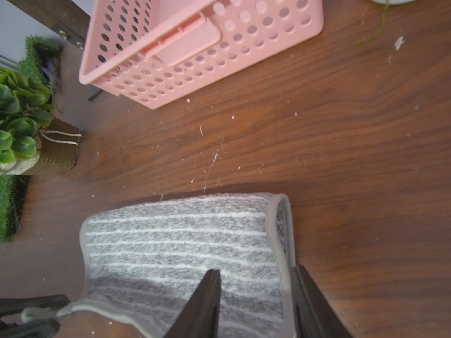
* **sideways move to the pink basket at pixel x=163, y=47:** left 3.0 in
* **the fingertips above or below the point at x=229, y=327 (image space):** above
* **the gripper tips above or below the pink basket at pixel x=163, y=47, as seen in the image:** below
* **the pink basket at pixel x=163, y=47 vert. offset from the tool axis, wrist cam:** up 4.1 in
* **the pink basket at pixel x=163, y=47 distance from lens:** 6.7 in
